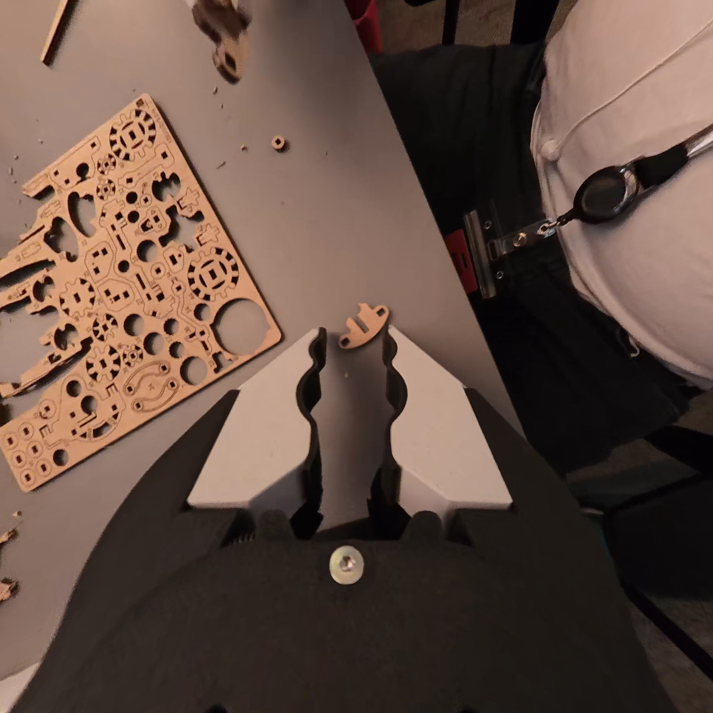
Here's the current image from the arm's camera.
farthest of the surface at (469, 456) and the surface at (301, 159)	the surface at (301, 159)
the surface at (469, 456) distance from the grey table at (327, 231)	135 millimetres
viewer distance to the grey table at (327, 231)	161 millimetres
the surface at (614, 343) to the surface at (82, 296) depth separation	80 millimetres
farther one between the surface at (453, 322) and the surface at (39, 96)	the surface at (39, 96)
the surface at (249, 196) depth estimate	168 millimetres
